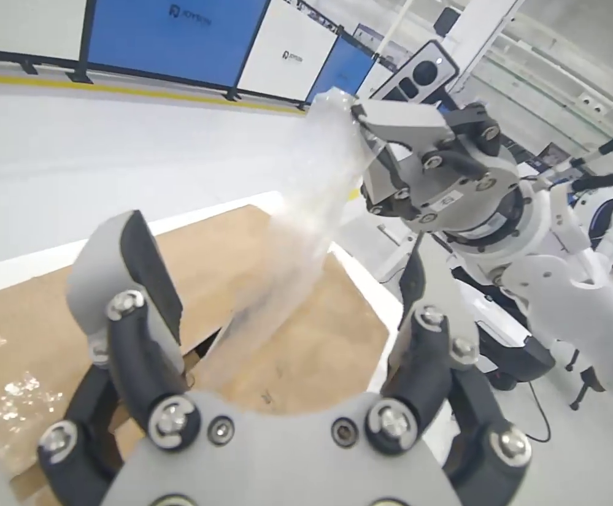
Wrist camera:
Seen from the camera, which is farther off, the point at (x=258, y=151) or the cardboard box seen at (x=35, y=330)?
The point at (x=258, y=151), by depth.

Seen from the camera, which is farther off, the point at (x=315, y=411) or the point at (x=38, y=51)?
The point at (x=38, y=51), by depth.

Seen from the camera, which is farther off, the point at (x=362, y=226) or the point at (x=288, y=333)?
The point at (x=362, y=226), by depth.

